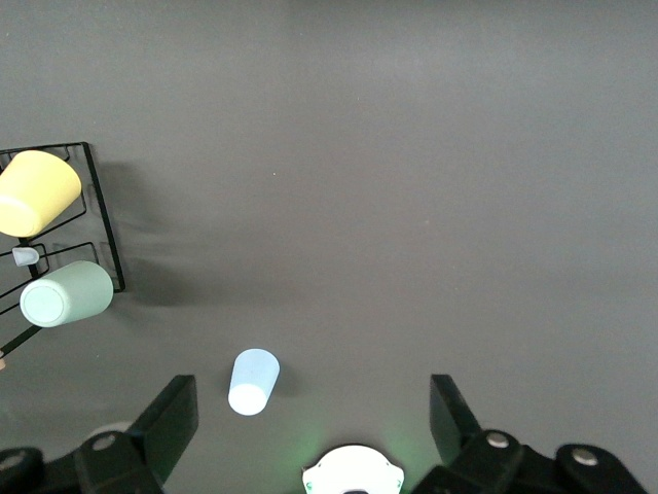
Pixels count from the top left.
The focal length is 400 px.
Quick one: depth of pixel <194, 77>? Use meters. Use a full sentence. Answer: Measured from the camera, pixel <194, 77> is 0.524 m away.
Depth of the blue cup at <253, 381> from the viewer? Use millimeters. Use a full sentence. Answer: Looking through the camera, the blue cup at <253, 381> is about 596 mm away.
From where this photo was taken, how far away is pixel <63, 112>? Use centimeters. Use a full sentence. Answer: Along the camera's viewing axis, pixel <63, 112> is 53.7 cm out.
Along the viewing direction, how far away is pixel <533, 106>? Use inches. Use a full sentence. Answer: From the viewpoint of this photo, pixel <533, 106> is 21.3 in away.
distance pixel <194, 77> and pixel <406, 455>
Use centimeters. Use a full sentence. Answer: The segment joining pixel <194, 77> and pixel <406, 455> has a length of 72.6 cm.
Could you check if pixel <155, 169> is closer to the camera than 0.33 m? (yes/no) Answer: No.
